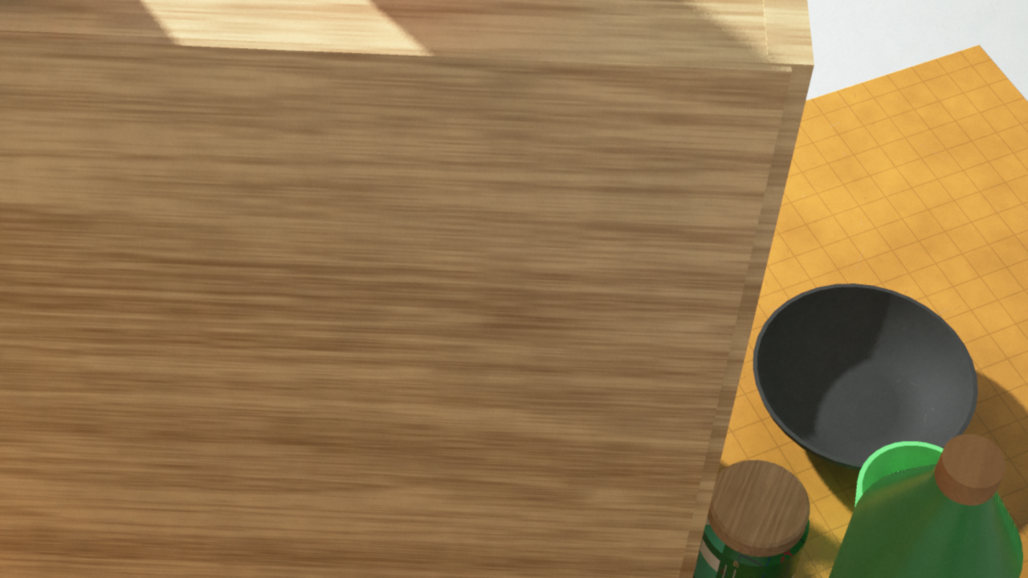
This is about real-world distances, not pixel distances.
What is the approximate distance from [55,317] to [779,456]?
56.3 cm

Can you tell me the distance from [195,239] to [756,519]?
42.5 cm

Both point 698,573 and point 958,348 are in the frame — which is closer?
point 698,573

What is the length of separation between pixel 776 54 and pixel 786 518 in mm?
433

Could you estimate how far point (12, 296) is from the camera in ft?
2.49

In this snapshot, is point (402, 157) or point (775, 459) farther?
point (775, 459)

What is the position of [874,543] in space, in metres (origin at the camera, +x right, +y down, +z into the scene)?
(0.180, 0.128, 0.842)

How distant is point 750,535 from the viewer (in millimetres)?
993

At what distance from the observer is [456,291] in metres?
0.75

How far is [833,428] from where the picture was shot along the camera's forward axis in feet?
3.84

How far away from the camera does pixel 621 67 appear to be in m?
0.63

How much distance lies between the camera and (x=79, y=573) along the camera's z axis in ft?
3.19

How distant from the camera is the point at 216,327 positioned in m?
0.77

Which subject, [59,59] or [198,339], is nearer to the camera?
[59,59]

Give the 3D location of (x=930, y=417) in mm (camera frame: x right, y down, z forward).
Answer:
(290, 89, 1170)

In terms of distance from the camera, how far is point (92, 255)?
0.73 m

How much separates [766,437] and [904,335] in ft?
0.42
